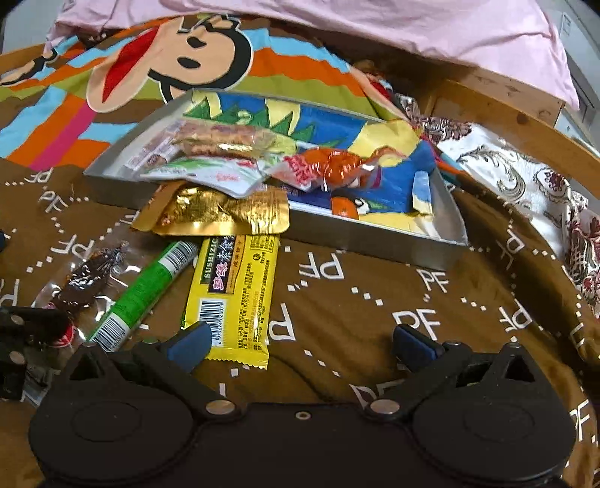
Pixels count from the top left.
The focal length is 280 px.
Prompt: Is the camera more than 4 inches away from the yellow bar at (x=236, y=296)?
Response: Yes

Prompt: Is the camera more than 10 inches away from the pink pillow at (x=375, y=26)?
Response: Yes

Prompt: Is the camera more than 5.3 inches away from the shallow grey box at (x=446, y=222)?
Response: Yes

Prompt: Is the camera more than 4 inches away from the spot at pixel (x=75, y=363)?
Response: No

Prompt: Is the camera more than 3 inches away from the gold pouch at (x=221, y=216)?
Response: Yes

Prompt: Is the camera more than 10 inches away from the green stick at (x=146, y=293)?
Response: No

